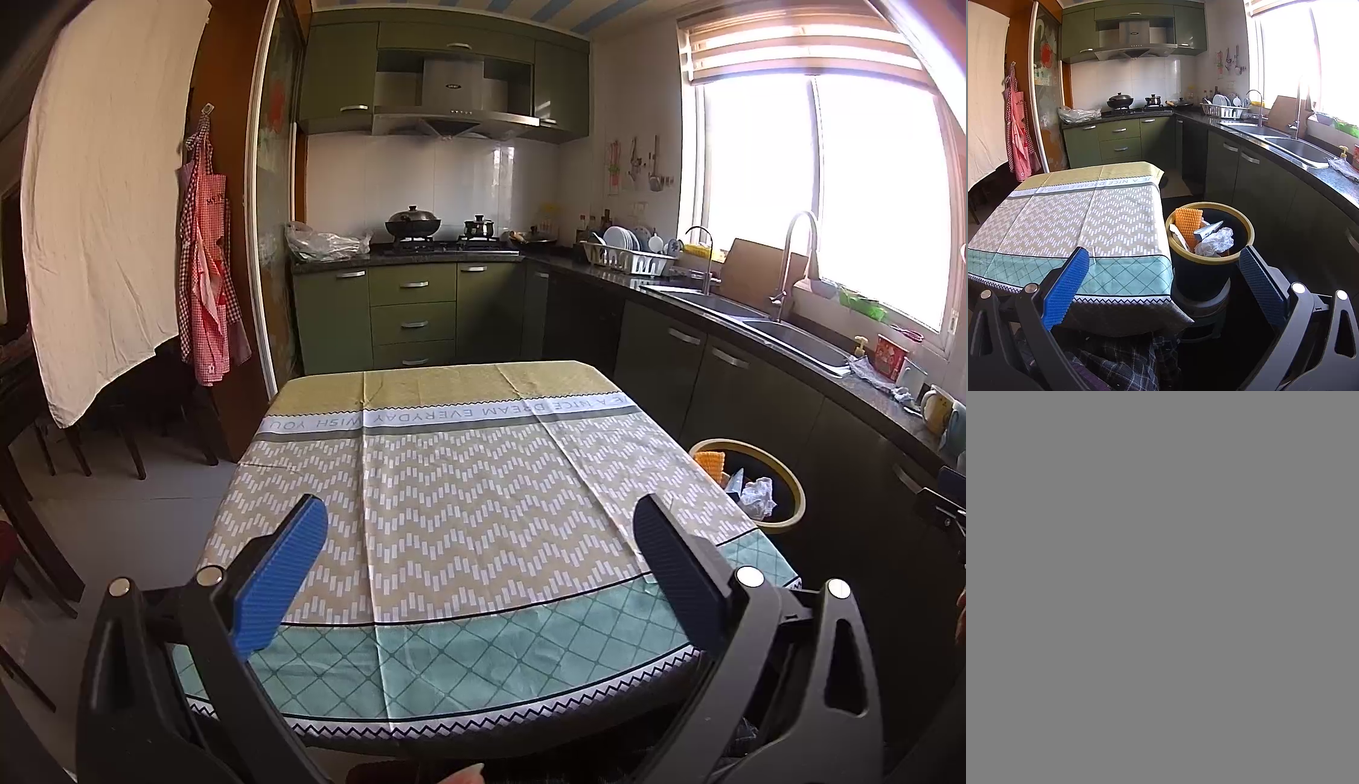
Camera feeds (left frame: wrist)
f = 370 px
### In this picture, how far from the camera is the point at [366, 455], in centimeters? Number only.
48

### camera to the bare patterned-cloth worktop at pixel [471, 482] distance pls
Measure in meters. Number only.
0.44

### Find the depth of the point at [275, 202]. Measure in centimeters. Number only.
153

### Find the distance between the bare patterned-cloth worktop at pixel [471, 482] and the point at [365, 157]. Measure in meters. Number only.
2.68

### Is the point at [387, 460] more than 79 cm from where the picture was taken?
no

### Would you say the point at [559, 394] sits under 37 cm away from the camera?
no

